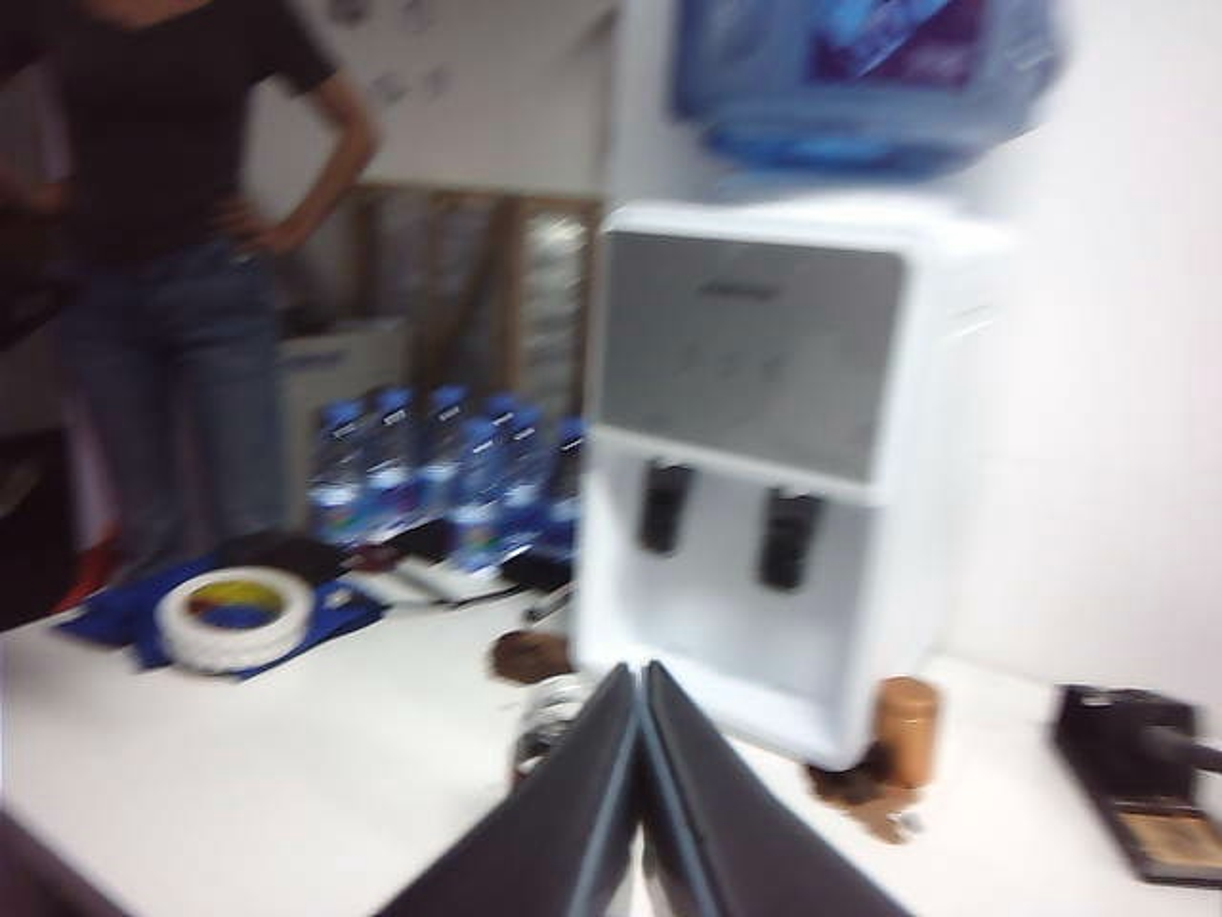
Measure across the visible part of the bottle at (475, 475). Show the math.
Physical span ≈ 16.9 cm
Opposite edges: (473, 572), (477, 419)
Span in pixels = √((477 − 473)² + (572 − 419)²) = 153 px
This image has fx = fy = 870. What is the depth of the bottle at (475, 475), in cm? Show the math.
Distance from the camera = focal length × physical span ÷ span in pixels = 870 × 16.9 ÷ 153 = 96.1 cm
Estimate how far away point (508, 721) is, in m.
0.696
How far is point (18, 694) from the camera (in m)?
0.687
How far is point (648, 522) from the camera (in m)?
0.698
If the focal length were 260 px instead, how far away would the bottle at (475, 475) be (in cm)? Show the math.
Distance from the camera = focal length × physical span ÷ span in pixels = 260 × 16.9 ÷ 153 = 28.7 cm
